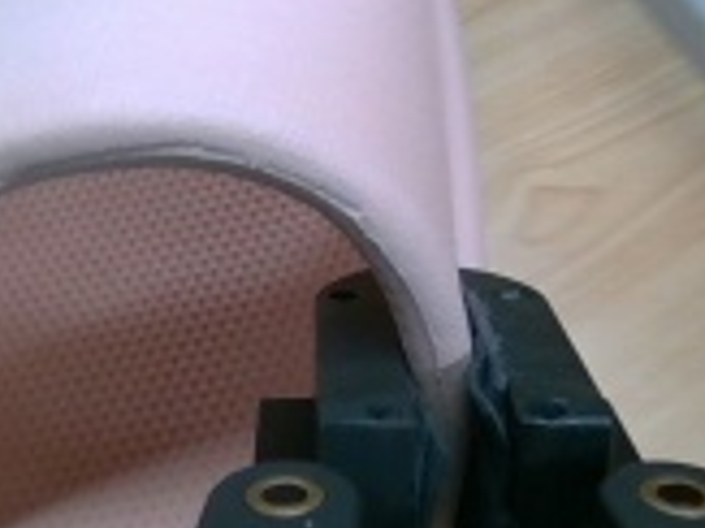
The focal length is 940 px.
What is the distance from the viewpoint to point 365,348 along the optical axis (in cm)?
9.4

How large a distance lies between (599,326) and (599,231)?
21mm

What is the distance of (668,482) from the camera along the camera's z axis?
7.7 cm

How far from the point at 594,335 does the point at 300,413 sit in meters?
0.10

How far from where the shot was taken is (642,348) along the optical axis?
182 mm

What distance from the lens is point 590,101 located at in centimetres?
20.7

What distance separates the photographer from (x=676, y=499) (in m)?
0.08

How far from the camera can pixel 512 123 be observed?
203 millimetres

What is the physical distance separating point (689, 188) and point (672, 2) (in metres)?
0.04

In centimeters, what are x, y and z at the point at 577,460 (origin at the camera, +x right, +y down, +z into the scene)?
(1.9, 1.7, 8.1)

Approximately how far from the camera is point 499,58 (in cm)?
21.1

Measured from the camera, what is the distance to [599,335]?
7.20 inches

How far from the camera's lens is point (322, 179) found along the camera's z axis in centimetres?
8.5

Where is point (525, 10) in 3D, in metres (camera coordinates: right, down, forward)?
(0.039, -0.056, 0.217)

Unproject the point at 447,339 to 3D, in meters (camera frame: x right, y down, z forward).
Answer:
(0.009, 0.008, 0.093)
